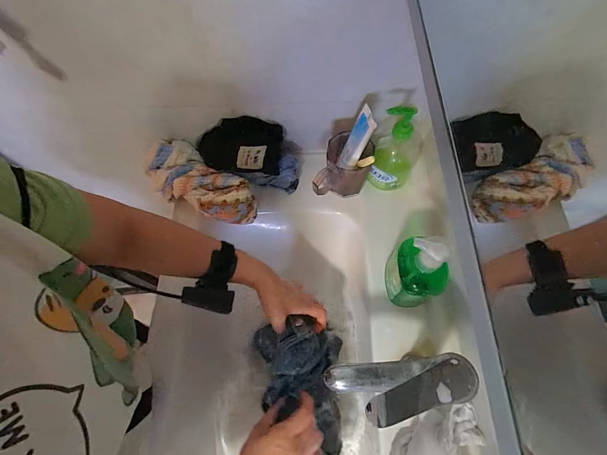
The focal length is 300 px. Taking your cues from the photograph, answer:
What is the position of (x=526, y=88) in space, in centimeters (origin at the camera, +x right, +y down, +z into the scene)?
(33.7, -21.0, 46.1)

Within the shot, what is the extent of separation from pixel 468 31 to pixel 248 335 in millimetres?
586

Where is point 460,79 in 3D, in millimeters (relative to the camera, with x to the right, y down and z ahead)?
(227, -213, 440)

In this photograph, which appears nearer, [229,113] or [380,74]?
[380,74]

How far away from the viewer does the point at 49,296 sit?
23.3 centimetres

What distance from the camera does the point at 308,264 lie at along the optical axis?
2.035 ft

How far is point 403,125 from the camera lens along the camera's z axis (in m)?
0.470

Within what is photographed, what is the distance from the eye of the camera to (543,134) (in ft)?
1.808

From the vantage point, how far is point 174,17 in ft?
1.249

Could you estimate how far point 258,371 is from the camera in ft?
1.836

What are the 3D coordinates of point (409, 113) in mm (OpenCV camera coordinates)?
(156, -169, 451)

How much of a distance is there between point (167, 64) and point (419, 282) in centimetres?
47.5

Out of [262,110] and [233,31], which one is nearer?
[233,31]

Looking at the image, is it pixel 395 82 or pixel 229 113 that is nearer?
pixel 395 82

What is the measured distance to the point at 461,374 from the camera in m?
0.301

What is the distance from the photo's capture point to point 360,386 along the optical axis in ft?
1.111

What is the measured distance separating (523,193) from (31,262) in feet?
2.022

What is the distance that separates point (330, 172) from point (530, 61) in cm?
30.8

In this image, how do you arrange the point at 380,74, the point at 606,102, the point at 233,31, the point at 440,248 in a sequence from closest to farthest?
the point at 440,248, the point at 233,31, the point at 380,74, the point at 606,102

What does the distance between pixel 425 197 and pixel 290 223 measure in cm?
25.3

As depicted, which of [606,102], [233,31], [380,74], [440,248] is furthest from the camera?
[606,102]

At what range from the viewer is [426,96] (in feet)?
1.568

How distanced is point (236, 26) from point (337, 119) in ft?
0.693
